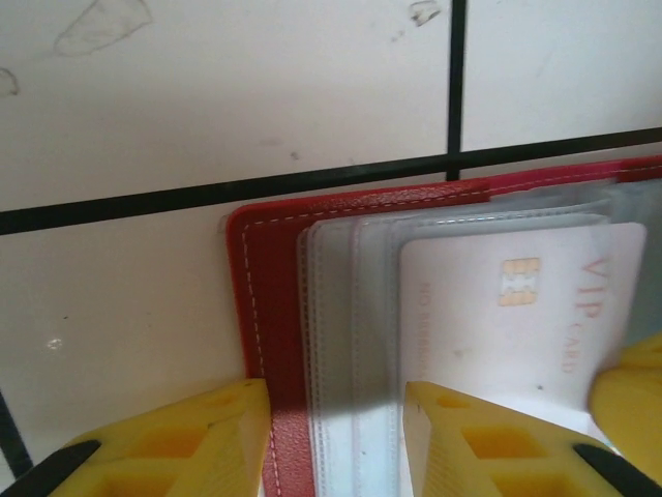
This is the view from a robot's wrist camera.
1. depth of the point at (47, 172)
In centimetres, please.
6.8
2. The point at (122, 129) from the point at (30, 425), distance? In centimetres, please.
6.1
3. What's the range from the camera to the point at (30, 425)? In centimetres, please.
8.1
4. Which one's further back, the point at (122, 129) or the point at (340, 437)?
point at (340, 437)
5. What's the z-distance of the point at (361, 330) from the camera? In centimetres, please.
9.1
